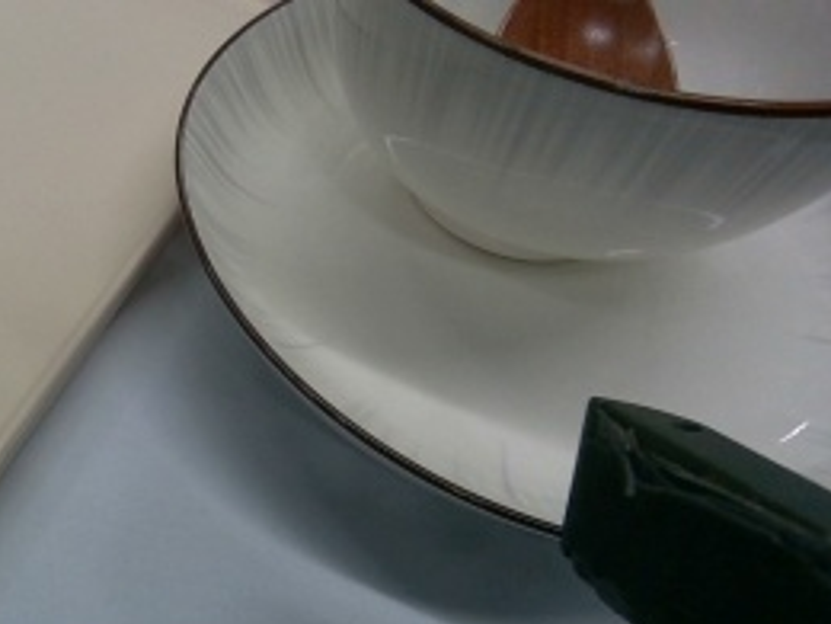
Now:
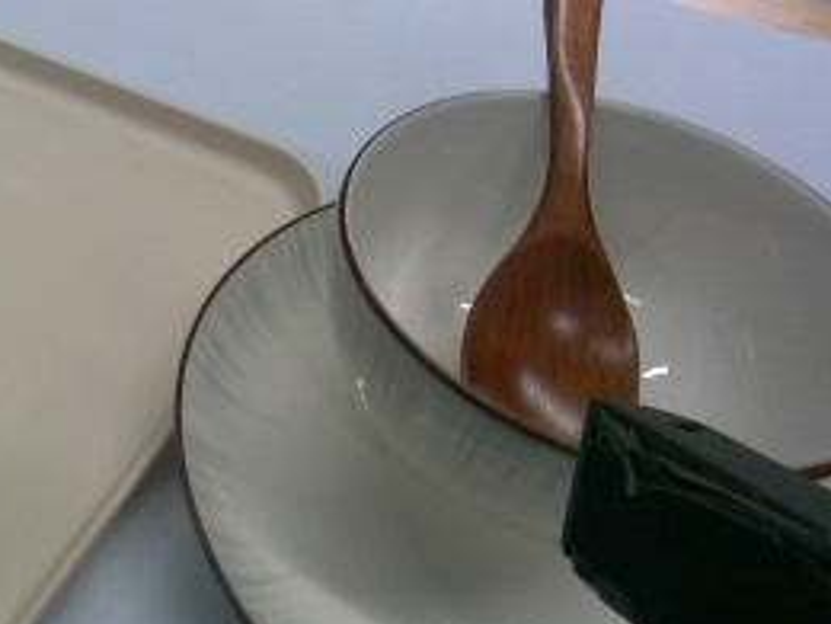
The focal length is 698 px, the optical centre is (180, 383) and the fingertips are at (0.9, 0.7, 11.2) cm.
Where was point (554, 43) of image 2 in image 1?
out of view
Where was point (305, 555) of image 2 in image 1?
[328, 326]
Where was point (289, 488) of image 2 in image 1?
[304, 264]
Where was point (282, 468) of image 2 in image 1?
[296, 249]
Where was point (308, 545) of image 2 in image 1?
[330, 316]
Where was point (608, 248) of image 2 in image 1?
out of view
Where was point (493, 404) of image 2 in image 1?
[547, 58]
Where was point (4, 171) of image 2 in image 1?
out of view
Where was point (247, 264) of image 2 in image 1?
[239, 41]
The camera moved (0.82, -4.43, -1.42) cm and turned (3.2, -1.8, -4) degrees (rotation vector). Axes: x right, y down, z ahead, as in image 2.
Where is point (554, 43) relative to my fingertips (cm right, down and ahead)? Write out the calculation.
In image 1: out of view, so can't triangulate
Depth: about 18.0 cm
Right of the camera: about 9.8 cm
Down from the camera: about -8.9 cm
From the fingertips = (right, down, depth) - fingertips = (9.8, -8.9, 18.0) - (0.9, 0.7, 11.2) = (8.9, -9.6, 6.8) cm
Would the fingertips close on that exact spot? no
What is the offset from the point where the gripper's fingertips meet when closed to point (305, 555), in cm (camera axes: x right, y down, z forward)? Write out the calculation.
In image 1: (328, 326)
Lens distortion: small
Without the rotation = (328, 326) rotated by (-3.2, 1.8, 4) degrees = (353, 376)
Disparity in y = 376 - 555 = -179 px
Pixels from centre = 376 - 383 = -7 px
Depth = (focal length * move down - pixels from centre * move ahead) / disparity = (698 * (-4.43) - (-7) * (-1.42)) / (-179) = (-3092.14 - 9.94) / (-179) = -3102.08 / (-179) = 17.3 cm
Right of the camera = (x - centre x) * depth / focal length = (305 - 180) * 17.3 / 698 = 3.1 cm
Down from the camera = (y - centre y) * depth / focal length = (555 - 383) * 17.3 / 698 = 4.3 cm
From the fingertips = (right, down, depth) - fingertips = (3.1, 4.3, 17.3) - (0.9, 0.7, 11.2) = (2.2, 3.6, 6.1) cm
Would the fingertips close on that exact spot? no
